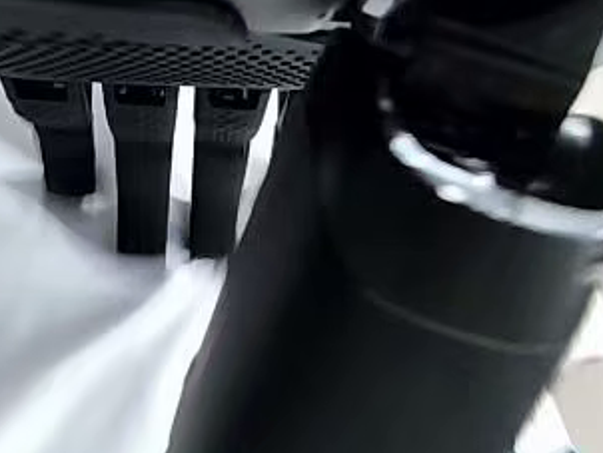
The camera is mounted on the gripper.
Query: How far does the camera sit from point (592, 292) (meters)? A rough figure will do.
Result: 0.07 meters.
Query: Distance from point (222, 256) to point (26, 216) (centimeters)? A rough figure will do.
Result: 5 centimeters.
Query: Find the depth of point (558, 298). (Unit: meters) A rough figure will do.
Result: 0.06 meters.
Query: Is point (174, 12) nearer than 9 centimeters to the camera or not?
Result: Yes.
